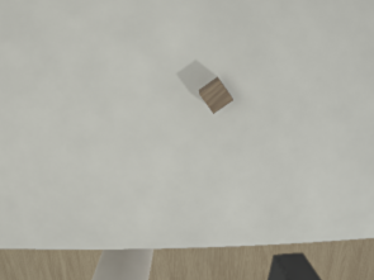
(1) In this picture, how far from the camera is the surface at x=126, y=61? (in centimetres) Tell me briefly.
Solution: Roughly 41.7 centimeters.
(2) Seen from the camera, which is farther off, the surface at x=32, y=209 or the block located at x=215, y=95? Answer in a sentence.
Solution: I'd go with the surface at x=32, y=209.
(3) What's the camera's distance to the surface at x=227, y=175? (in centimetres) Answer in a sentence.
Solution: It's 45.0 centimeters away.
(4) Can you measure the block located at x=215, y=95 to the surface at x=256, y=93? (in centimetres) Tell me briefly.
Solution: ~4.8 centimeters
